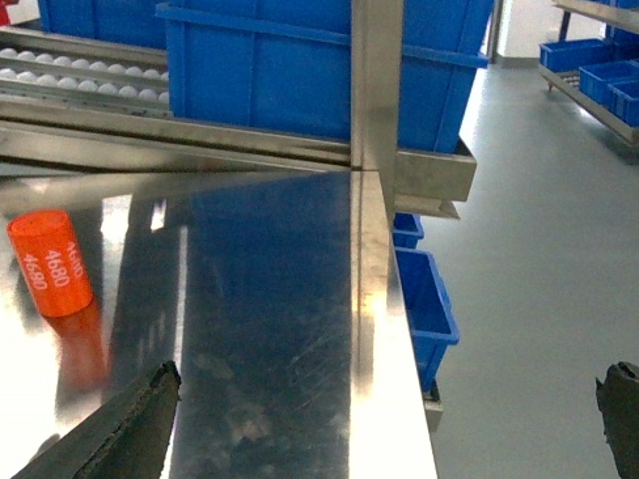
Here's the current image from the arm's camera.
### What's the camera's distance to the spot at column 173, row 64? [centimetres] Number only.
80.4

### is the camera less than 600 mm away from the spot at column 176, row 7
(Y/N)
N.

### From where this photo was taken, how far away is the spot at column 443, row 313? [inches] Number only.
44.9

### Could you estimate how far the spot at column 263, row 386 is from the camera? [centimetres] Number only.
38.6

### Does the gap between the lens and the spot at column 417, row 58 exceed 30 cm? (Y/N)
Y.

